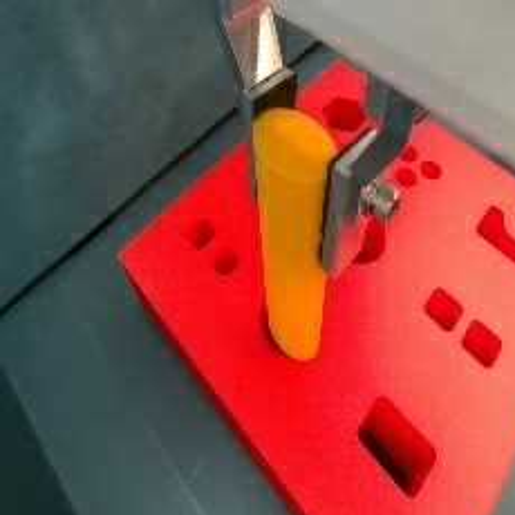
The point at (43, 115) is 6.0cm above the table.
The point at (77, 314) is 0.0cm above the table.
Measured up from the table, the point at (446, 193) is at 4.9cm.
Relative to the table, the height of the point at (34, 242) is 1.8cm.
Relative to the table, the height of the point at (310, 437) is 4.9cm.
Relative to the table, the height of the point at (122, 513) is 0.0cm.
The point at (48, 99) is 6.5cm above the table.
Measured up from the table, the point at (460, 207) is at 5.0cm.
